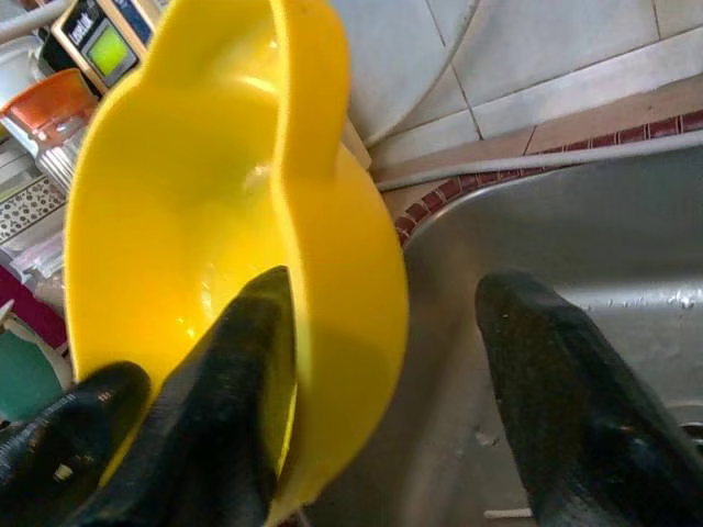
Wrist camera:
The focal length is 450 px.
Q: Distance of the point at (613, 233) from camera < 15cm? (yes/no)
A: No.
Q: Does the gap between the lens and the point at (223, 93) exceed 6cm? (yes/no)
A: Yes.
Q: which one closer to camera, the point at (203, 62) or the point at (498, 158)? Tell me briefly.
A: The point at (203, 62), by the look of it.
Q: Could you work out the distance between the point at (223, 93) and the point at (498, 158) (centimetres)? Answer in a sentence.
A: The distance is about 33.6cm.
